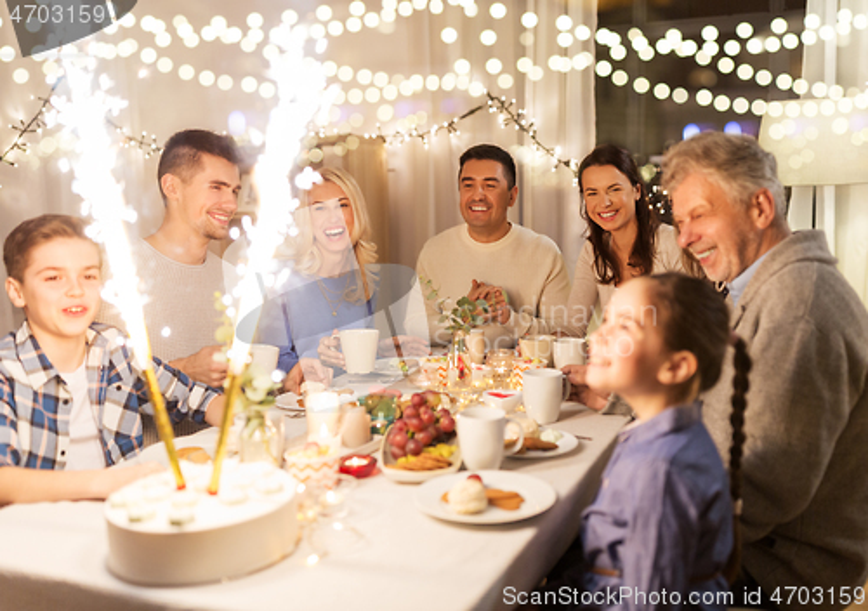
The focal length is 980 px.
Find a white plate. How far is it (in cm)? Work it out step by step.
Position in the image: (492, 514)
Edge pixels: (415, 500), (556, 495)
Apparent span = √((556 - 415)² + (500 - 495)²) = 141 px
True span ≈ 19.6 cm
Depth = focal length · true span / apparent span = 980 · 19.6 / 141 = 136.2 cm
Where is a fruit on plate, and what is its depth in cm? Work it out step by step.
Position in the image: (420, 433)
Edge pixels: (401, 467), (440, 396)
Apparent span = √((440 - 401)² + (467 - 396)²) = 81 px
True span ≈ 12.6 cm
Depth = focal length · true span / apparent span = 980 · 12.6 / 81 = 152.4 cm
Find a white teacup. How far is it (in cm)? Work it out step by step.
Position in the image: (485, 438)
Edge pixels: (481, 407), (488, 467)
Apparent span = √((488 - 481)² + (467 - 407)²) = 60 px
True span ≈ 9.1 cm
Depth = focal length · true span / apparent span = 980 · 9.1 / 60 = 148.6 cm
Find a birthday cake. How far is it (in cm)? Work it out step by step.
Position in the image: (202, 525)
Edge pixels: (108, 540), (295, 507)
Apparent span = √((295 - 108)² + (540 - 507)²) = 190 px
True span ≈ 23.0 cm
Depth = focal length · true span / apparent span = 980 · 23.0 / 190 = 118.6 cm
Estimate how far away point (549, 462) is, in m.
1.536
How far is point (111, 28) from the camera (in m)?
3.283
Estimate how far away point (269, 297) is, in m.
2.600
